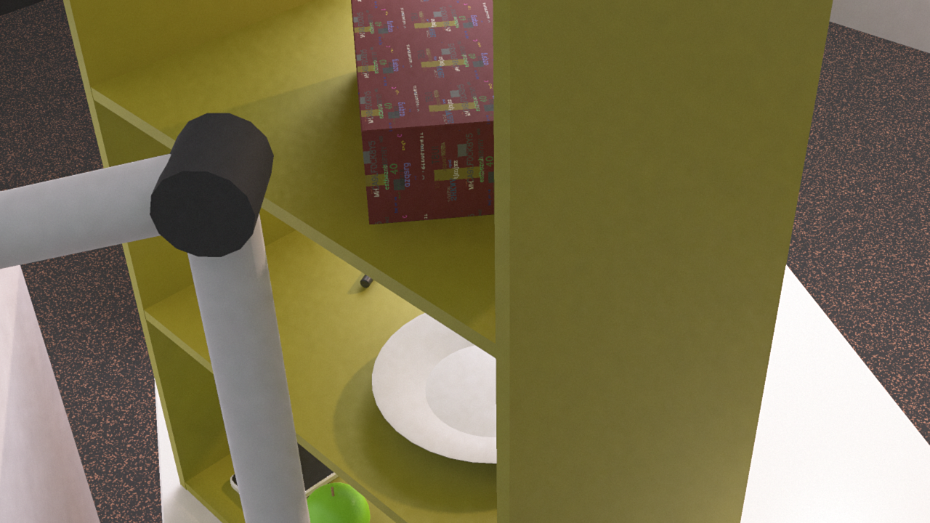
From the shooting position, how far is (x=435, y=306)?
0.666 m

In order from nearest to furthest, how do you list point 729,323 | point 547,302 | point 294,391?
1. point 547,302
2. point 729,323
3. point 294,391

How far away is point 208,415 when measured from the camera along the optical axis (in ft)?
3.710

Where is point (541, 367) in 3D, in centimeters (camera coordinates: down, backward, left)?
(6.0, -66.2, -4.3)

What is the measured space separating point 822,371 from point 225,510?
2.120ft

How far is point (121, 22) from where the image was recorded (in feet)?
2.897

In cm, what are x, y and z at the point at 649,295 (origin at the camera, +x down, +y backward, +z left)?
(2.1, -71.8, -11.3)

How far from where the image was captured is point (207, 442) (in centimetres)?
114.5

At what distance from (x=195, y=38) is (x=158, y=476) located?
148.2 cm

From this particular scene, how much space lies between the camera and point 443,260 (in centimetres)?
70.1

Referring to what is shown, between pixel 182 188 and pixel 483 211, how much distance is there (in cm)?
22.2

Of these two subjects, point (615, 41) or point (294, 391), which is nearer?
point (615, 41)

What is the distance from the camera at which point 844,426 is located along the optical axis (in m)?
1.202

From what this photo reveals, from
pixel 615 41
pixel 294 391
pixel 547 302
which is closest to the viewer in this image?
pixel 615 41

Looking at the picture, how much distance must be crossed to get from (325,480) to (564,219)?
601mm

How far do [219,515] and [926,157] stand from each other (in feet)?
8.251

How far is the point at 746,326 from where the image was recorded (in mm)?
846

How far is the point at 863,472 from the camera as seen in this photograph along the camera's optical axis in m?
1.151

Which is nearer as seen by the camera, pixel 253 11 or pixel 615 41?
pixel 615 41

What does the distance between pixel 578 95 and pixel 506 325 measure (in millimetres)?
128

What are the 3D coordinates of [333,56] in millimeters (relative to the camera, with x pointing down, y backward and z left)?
(-161, -920, 103)

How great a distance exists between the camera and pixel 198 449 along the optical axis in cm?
114.1
